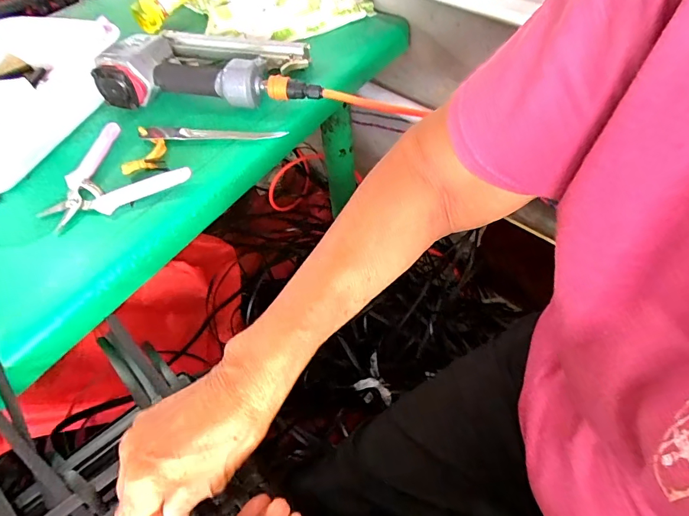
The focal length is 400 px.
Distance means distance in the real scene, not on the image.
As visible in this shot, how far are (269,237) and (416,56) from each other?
51.5 centimetres

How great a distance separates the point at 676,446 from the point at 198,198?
421 mm

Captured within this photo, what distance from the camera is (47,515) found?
28.0cm

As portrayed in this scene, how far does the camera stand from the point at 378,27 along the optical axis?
0.608m

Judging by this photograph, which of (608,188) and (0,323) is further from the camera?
(0,323)

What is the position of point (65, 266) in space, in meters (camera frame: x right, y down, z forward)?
(-0.266, 0.008, 0.383)

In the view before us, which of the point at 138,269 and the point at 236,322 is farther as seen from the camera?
the point at 236,322

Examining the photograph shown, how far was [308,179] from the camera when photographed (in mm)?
1097

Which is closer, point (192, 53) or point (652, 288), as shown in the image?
point (652, 288)

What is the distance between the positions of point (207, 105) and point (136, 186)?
0.510ft

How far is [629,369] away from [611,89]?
0.515 feet

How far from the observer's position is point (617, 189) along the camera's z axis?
194mm

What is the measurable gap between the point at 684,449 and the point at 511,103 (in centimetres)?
18.5

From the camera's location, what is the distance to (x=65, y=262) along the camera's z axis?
0.386 meters

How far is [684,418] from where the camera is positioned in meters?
0.185

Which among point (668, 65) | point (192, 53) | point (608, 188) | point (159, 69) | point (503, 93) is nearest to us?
point (668, 65)

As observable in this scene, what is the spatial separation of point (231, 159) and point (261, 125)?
0.209 ft

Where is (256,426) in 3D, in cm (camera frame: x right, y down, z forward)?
(-5.4, 10.2, 24.4)

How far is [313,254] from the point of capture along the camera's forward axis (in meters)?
0.302

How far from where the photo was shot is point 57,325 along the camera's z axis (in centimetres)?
35.0

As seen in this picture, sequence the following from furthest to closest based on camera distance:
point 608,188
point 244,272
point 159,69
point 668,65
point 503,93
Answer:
point 244,272, point 159,69, point 503,93, point 608,188, point 668,65

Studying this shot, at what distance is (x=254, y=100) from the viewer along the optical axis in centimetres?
49.5

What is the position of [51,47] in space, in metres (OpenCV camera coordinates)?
(-0.400, -0.287, 0.549)
